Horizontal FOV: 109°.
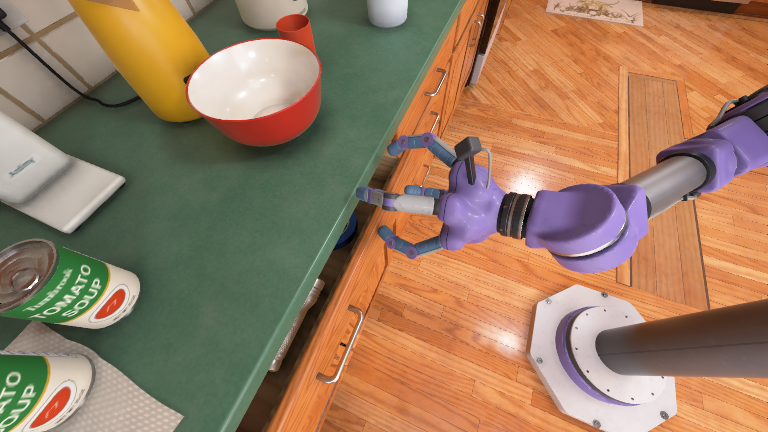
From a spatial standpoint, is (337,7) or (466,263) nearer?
(337,7)

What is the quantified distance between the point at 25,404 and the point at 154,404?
100 millimetres

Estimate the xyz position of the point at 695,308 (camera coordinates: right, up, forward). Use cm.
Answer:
(134.2, -39.8, 118.6)

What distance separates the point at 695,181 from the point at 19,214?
39.18 inches

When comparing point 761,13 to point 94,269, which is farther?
point 761,13

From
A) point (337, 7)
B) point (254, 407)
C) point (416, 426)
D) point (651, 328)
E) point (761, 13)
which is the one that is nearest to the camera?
point (254, 407)

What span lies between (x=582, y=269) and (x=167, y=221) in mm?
572

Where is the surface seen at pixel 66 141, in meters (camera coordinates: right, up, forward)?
(-0.598, 0.140, 0.518)

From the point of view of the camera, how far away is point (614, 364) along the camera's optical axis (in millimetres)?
932

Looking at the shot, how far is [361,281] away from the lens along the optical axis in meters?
0.502

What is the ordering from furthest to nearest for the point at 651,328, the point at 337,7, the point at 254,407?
the point at 651,328 > the point at 337,7 > the point at 254,407

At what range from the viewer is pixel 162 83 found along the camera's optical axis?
45.9cm

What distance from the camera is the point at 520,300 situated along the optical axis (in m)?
1.228

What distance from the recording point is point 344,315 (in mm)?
464

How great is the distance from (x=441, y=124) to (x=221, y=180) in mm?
1035

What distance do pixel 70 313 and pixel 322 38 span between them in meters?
0.671

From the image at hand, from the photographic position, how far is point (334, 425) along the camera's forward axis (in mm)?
1031

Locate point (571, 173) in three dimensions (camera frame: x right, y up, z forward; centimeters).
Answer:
(105.9, 24.0, 155.6)

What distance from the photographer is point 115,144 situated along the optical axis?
1.672ft

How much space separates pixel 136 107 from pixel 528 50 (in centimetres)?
250.5

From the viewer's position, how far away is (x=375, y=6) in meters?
0.635

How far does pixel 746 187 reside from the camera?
1471 mm
